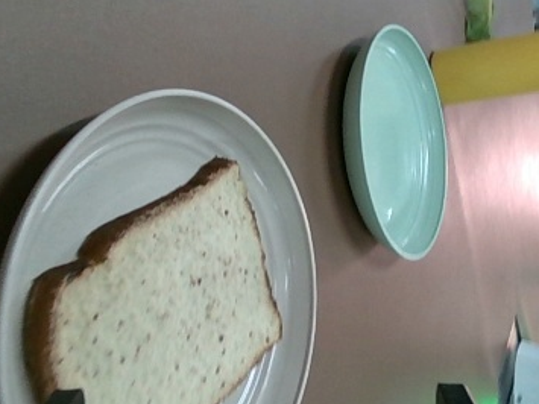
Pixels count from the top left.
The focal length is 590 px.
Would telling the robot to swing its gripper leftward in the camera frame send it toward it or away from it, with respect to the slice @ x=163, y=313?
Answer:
toward it
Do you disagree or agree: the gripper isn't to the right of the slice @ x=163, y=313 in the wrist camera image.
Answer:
disagree
